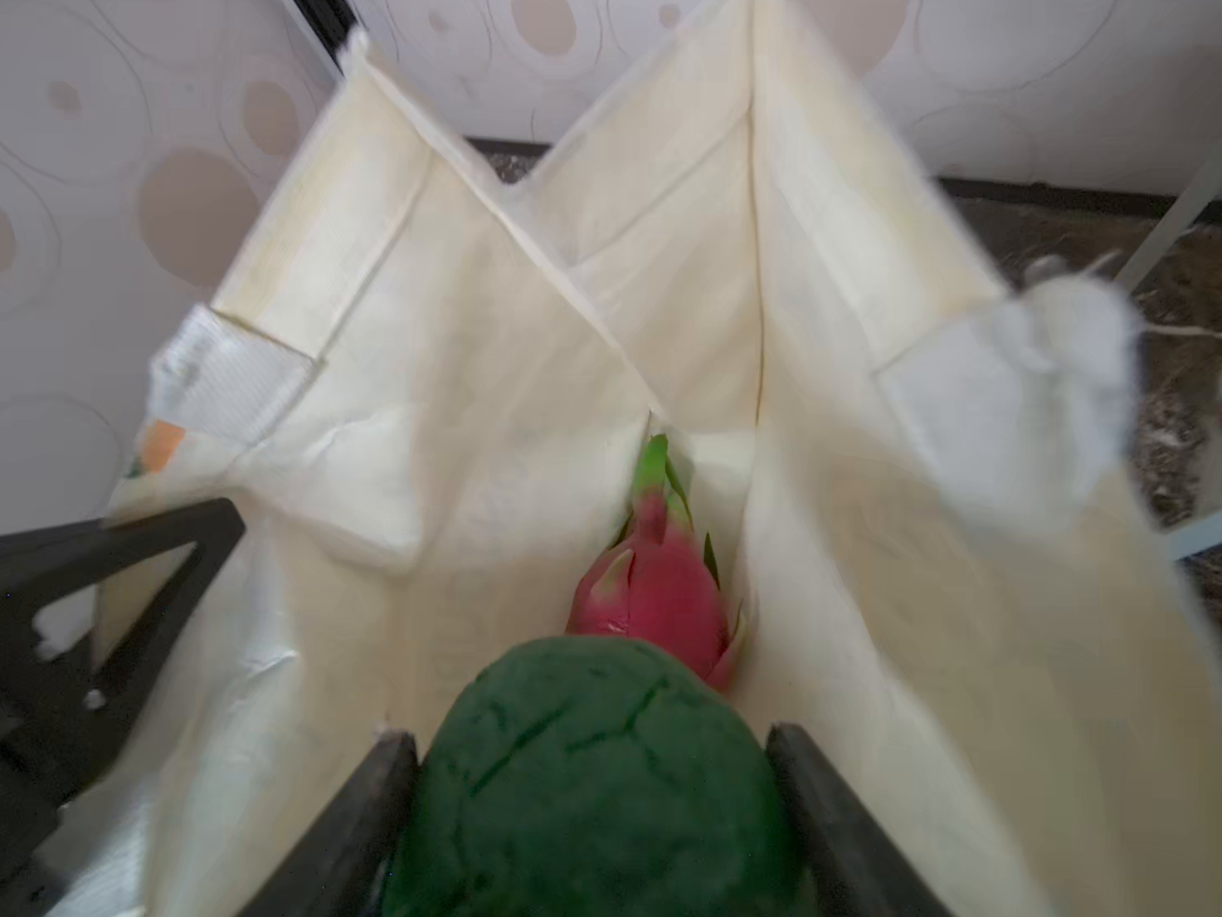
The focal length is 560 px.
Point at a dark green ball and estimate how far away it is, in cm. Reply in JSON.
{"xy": [597, 821], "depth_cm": 6.9}
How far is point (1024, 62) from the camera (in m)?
0.36
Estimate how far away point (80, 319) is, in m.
0.42
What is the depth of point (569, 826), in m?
0.07
